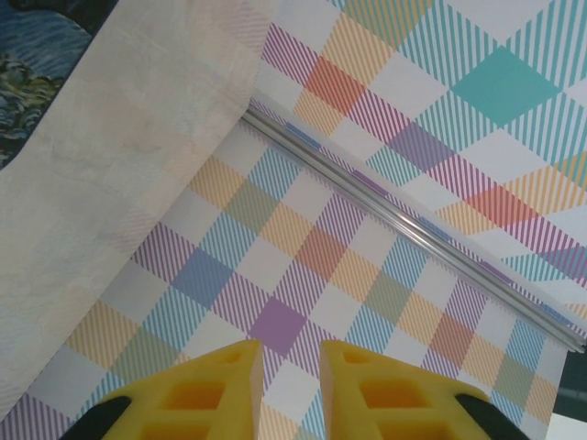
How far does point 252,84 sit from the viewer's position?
62.9 cm

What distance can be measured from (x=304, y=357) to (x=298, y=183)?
36.0 cm

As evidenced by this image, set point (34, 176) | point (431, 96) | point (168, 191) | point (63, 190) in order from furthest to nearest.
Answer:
point (168, 191)
point (431, 96)
point (63, 190)
point (34, 176)

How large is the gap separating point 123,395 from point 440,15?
0.47 metres

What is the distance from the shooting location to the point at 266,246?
742mm

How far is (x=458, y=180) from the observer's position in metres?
0.62

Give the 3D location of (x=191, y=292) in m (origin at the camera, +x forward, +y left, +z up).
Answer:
(0.685, 0.185, -0.136)

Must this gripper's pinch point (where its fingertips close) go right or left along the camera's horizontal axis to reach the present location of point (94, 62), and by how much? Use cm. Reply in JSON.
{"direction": "left", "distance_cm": 12.0}

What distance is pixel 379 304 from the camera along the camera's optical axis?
30.48 inches

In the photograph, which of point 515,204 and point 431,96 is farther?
point 515,204

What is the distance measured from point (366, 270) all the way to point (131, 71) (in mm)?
633

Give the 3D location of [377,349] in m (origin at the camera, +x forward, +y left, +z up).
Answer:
(0.751, -0.187, -0.269)

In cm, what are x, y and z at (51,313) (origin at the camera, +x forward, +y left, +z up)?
(42.4, 28.1, -10.9)

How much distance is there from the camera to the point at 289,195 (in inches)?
30.66

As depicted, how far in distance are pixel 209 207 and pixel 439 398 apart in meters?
0.70

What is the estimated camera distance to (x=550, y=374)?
845 millimetres

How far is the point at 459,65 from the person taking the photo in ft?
1.45

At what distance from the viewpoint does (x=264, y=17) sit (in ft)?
1.51

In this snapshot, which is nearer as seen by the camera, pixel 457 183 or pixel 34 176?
pixel 34 176

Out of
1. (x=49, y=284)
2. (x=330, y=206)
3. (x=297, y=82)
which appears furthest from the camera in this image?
(x=330, y=206)

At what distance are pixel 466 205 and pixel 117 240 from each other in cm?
59.6

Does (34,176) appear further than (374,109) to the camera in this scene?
No

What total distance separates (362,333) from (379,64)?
518 mm

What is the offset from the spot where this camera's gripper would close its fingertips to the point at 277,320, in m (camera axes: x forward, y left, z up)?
(0.621, 0.022, -0.161)

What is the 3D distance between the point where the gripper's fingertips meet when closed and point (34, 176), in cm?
23.0

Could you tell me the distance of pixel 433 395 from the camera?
62 millimetres

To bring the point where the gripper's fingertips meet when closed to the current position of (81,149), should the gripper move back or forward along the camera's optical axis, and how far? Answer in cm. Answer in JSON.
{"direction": "forward", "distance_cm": 17.5}
